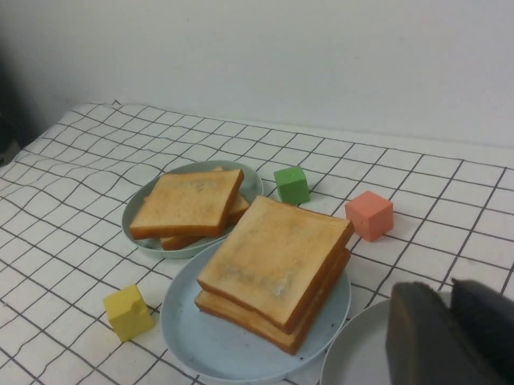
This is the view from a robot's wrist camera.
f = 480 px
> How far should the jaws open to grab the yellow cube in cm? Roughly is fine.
Around 4 cm across.
